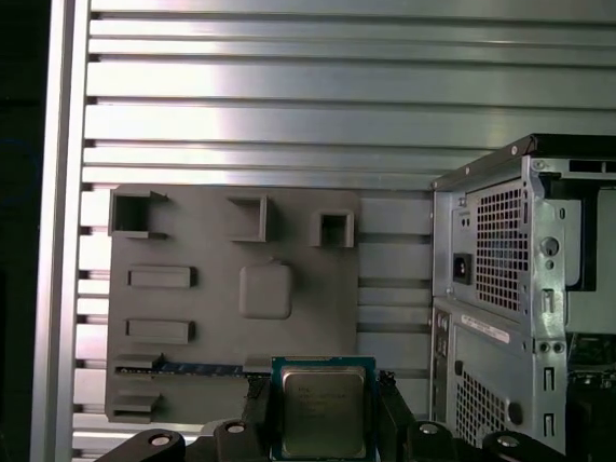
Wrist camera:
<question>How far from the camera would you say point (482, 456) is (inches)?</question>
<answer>4.2</answer>
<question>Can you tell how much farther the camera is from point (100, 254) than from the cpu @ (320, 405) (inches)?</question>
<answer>9.2</answer>
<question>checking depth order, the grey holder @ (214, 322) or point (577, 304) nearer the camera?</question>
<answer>point (577, 304)</answer>
